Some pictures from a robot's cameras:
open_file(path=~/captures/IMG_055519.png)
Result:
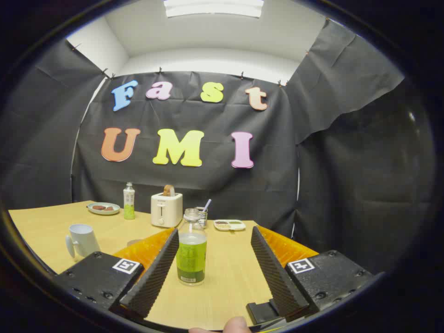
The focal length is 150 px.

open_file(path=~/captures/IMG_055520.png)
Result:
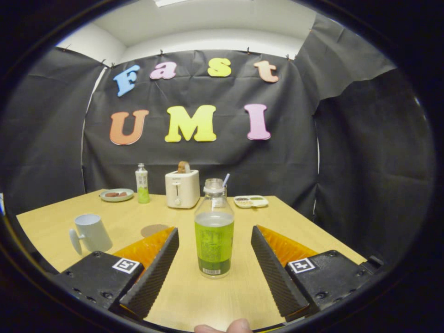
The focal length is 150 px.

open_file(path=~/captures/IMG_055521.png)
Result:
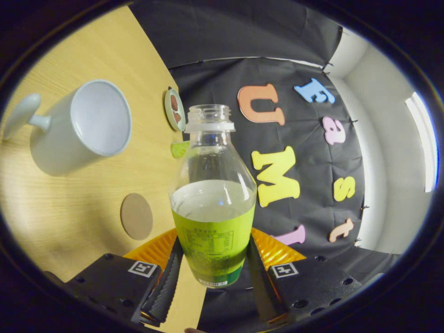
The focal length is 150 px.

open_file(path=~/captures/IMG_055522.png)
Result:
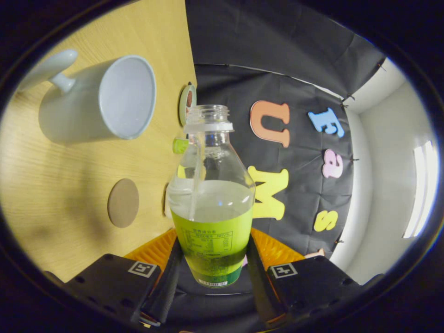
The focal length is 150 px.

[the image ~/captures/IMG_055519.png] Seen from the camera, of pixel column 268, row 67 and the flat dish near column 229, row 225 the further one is pixel column 268, row 67.
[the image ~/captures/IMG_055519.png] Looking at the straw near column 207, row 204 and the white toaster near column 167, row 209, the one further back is the straw.
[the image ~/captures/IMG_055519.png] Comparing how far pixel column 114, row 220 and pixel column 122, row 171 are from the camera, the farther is pixel column 122, row 171.
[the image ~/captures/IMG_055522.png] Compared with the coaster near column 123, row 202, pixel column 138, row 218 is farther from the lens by 2.5 in.
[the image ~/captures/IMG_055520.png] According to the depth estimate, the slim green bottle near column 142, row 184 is 25.6 in from the camera.
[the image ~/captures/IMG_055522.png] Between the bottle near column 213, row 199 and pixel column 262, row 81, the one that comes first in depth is the bottle near column 213, row 199.
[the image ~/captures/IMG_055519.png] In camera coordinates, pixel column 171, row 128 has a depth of 39.0 in.
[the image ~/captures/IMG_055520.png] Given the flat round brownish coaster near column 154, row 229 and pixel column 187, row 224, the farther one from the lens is pixel column 187, row 224.
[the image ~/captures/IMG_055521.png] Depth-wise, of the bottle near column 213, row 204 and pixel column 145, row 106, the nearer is the bottle near column 213, row 204.
